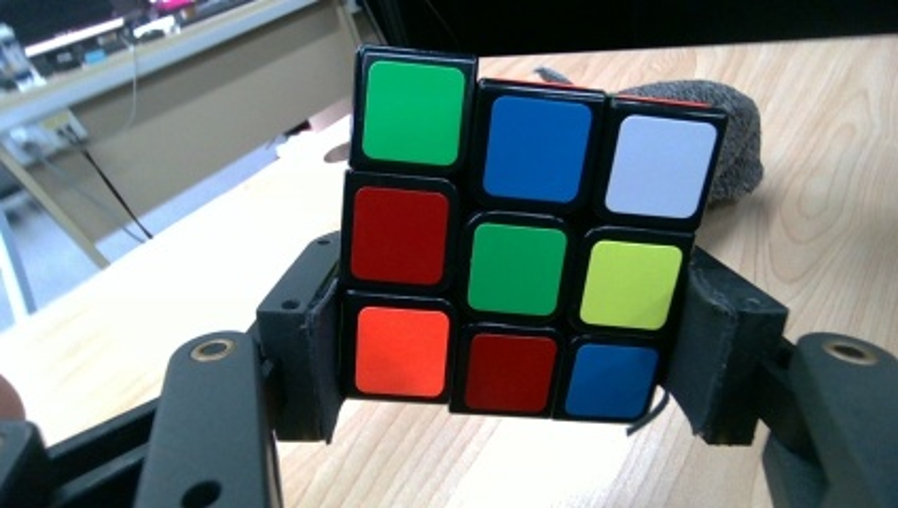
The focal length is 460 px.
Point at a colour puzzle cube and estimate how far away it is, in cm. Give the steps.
Location: (526, 195)
Opposite edges: (345, 216), (684, 266)
Size in pixels = √((684 − 345)² + (266 − 216)²) = 343 px
Real size ≈ 5.9 cm
Depth = focal length × real size ÷ size in pixels = 460 × 5.9 ÷ 343 = 7.9 cm
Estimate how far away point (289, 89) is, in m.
1.641
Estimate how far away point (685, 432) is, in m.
0.166
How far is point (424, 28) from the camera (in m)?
1.424
